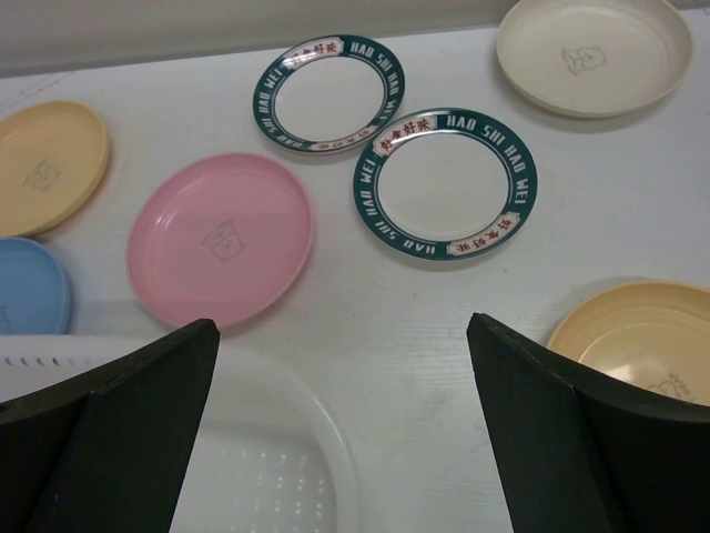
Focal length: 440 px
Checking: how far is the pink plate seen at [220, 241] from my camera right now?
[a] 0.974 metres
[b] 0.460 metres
b
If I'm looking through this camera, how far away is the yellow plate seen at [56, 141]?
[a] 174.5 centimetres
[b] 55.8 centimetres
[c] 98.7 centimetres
b
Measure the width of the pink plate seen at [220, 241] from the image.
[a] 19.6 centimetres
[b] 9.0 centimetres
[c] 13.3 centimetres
a
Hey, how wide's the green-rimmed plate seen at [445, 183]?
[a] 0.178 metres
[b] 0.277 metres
a
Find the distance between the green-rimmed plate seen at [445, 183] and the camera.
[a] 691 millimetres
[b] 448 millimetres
b
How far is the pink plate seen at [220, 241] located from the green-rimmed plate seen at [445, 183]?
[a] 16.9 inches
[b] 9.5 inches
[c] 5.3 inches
b
